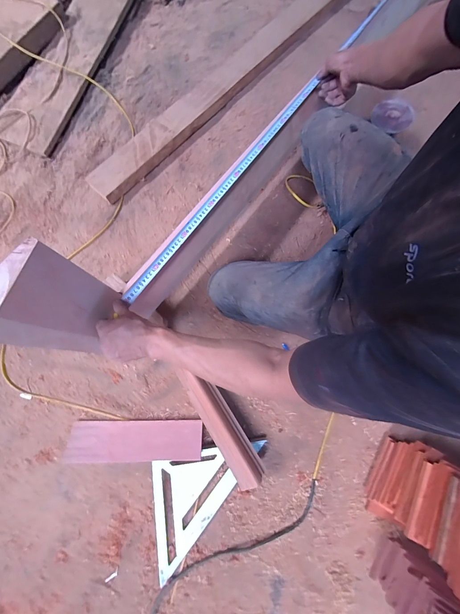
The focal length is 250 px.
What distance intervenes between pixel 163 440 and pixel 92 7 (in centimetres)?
145.6

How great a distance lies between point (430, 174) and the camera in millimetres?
297

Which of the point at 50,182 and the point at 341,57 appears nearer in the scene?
the point at 341,57

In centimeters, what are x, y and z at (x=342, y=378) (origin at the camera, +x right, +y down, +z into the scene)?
(11.3, 7.1, 25.4)

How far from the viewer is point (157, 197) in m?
0.832

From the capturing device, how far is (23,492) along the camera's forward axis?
662 mm

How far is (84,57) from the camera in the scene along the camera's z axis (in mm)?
888

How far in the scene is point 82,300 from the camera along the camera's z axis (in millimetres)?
432

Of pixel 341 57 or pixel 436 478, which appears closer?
pixel 436 478

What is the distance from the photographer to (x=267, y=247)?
798mm

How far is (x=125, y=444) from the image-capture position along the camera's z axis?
2.130 ft

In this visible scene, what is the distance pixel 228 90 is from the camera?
2.871ft

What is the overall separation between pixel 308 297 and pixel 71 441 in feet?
2.279

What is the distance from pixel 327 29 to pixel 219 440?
4.987 ft

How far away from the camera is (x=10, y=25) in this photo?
0.870 m

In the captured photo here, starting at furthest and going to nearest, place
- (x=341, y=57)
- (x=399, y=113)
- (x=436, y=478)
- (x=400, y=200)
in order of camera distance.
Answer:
1. (x=399, y=113)
2. (x=341, y=57)
3. (x=436, y=478)
4. (x=400, y=200)

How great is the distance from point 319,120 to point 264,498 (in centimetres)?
95.0

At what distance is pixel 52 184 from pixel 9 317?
736 mm

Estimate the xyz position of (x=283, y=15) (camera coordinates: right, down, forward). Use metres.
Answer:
(0.200, -1.084, 0.950)

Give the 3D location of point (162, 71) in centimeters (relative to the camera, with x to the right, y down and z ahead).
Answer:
(-25.1, -86.9, 94.0)

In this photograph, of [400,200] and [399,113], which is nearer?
[400,200]

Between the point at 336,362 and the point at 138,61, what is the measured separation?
1.290 metres

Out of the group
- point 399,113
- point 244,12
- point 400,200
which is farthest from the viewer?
point 244,12
